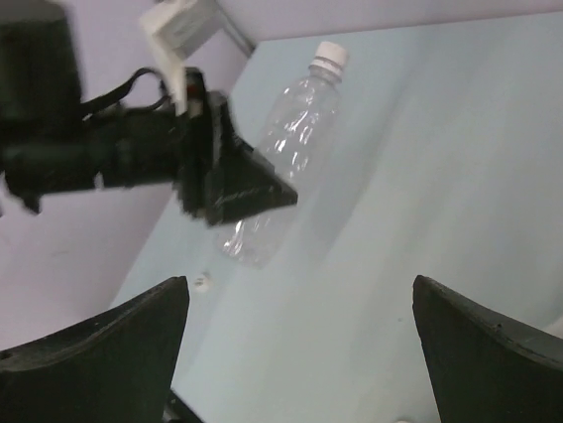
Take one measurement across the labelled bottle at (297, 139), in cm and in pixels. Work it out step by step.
Actual size ≈ 22.5 cm
Edges: (243, 262), (339, 46)
Size in pixels = √((339 - 243)² + (262 - 46)²) = 236 px
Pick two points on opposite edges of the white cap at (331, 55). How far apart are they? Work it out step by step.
Actual size ≈ 2.6 cm
Edges: (326, 69), (337, 44)
Size in pixels = √((337 - 326)² + (69 - 44)²) = 27 px
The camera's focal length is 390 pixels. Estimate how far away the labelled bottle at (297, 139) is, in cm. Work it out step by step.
Distance from the camera = focal length · actual size / size in pixels = 390 · 22.5 / 236 = 37.2 cm
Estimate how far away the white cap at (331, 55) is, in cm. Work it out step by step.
Distance from the camera = focal length · actual size / size in pixels = 390 · 2.6 / 27 = 37.6 cm
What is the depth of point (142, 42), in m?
0.76
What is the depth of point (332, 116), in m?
0.38
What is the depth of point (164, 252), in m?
0.77
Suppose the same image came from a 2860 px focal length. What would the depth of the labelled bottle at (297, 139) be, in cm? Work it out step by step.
Distance from the camera = focal length · actual size / size in pixels = 2860 · 22.5 / 236 = 272.7 cm
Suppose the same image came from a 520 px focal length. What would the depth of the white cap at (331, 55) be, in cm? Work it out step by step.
Distance from the camera = focal length · actual size / size in pixels = 520 · 2.6 / 27 = 50.1 cm
